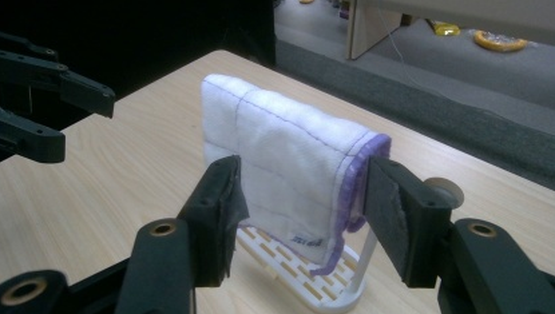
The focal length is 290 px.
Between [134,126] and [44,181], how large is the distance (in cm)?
15.2

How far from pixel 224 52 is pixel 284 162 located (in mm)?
549

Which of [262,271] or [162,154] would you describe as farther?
[162,154]

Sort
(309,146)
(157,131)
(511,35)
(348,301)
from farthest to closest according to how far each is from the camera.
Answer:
(511,35)
(157,131)
(348,301)
(309,146)

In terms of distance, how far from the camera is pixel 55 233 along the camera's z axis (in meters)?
0.367

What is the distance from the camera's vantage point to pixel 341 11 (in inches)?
85.93

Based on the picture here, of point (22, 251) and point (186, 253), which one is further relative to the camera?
point (22, 251)

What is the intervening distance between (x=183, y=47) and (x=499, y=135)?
1433 mm

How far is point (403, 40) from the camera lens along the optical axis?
1846mm

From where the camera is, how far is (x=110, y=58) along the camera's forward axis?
3.473 ft

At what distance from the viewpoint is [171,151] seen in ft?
1.479

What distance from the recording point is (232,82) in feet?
0.668

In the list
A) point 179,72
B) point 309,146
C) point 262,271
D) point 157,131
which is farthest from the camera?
point 179,72

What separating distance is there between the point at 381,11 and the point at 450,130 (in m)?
0.852

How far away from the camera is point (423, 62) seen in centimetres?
166.3

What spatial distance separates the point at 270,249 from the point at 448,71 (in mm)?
1676

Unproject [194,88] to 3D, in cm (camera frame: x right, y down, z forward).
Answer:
(-16.2, -13.3, 56.6)

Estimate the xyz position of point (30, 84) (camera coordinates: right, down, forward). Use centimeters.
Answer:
(-20.3, -5.9, 23.6)

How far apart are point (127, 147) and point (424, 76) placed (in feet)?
5.134

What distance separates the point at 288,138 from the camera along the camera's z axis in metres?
0.170

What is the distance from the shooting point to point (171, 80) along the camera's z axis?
593 mm

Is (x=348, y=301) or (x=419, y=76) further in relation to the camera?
(x=419, y=76)

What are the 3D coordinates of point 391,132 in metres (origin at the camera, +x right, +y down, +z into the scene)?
(0.171, -0.036, 0.439)
